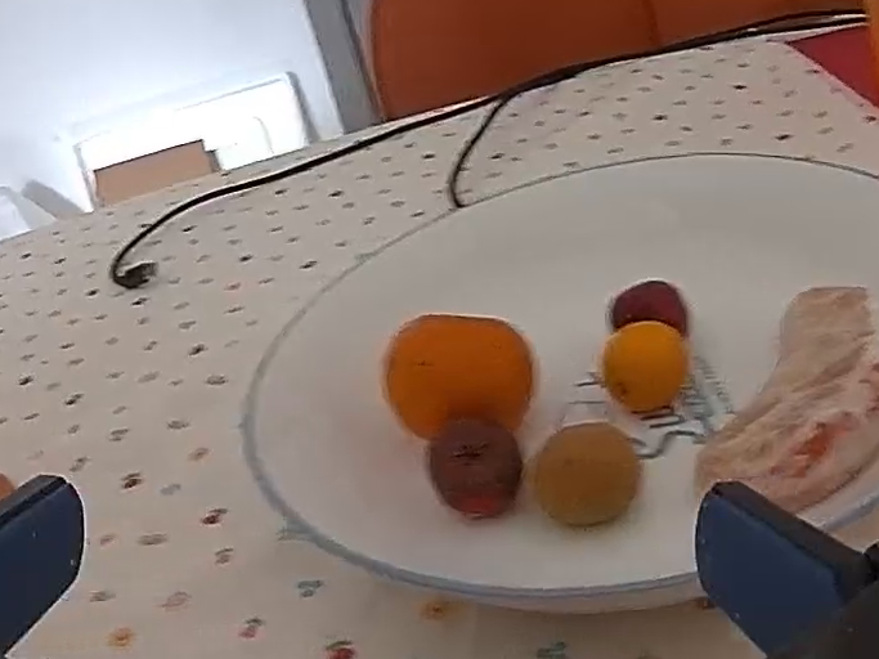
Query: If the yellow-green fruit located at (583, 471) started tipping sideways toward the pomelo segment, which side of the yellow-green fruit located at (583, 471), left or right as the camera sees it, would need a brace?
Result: right
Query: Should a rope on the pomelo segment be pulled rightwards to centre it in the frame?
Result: no
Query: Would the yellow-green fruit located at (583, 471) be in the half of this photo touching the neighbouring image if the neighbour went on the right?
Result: yes
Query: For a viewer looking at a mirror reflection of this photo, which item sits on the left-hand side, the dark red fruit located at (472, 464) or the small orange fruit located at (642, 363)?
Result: the small orange fruit
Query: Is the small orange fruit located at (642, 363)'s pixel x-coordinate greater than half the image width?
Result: yes
